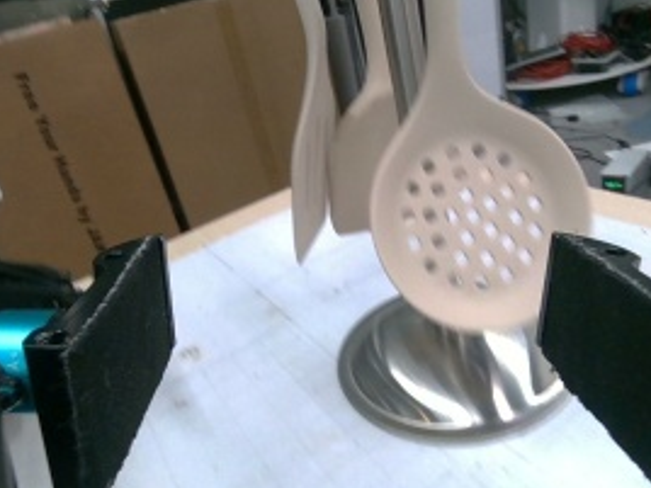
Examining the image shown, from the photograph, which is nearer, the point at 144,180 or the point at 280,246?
the point at 280,246

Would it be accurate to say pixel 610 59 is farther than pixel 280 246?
Yes

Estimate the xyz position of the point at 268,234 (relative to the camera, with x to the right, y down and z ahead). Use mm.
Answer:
(-62, -10, 565)

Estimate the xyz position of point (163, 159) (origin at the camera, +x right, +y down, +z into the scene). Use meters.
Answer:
(-0.598, -0.314, 1.922)

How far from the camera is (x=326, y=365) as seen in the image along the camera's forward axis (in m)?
0.36

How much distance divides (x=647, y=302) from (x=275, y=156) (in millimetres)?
2076

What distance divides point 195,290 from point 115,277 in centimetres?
42.0

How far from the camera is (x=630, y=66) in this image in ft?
8.32

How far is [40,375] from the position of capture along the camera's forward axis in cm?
6.6

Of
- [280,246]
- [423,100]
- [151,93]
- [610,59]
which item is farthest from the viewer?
[610,59]

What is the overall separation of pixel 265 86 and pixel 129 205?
0.68 m

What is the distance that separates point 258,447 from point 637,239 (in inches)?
12.32

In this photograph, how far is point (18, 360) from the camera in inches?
2.80

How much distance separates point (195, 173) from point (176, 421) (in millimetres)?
1736

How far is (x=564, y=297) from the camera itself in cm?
9.8

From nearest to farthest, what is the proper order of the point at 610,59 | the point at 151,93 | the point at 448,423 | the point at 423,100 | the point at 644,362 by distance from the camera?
the point at 644,362 → the point at 423,100 → the point at 448,423 → the point at 151,93 → the point at 610,59

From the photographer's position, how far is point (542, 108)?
269.1 cm

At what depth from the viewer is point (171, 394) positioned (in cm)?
36.4

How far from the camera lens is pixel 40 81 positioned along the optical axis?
5.440ft

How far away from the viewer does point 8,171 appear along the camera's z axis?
1687 millimetres

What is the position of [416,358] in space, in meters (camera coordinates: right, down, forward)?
(0.057, 0.072, 0.335)

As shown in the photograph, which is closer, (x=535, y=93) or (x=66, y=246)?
(x=66, y=246)

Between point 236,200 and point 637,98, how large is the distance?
6.252 feet
